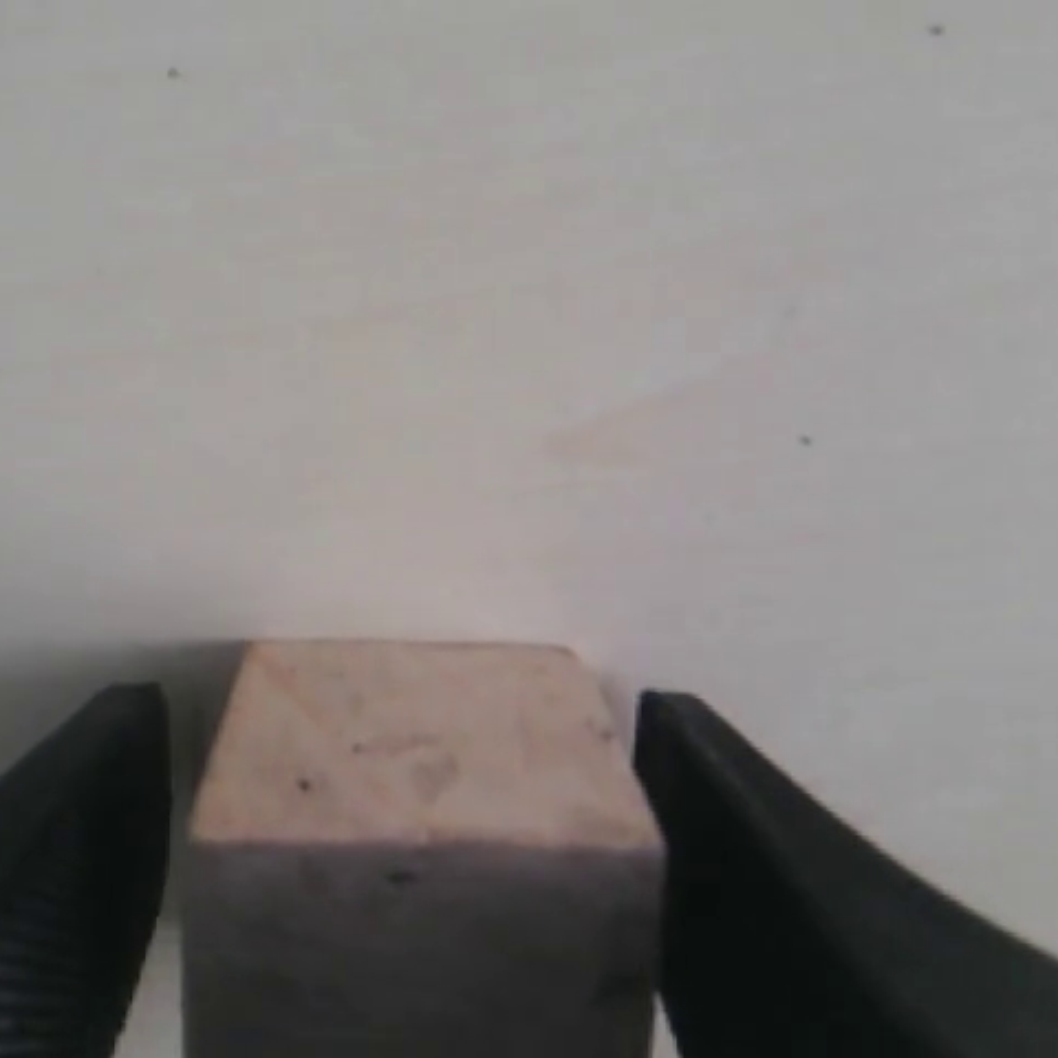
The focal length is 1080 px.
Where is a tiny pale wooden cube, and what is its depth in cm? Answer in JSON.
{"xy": [426, 849], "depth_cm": 8.8}
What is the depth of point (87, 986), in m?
0.094
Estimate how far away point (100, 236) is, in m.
0.115
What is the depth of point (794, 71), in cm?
11.1
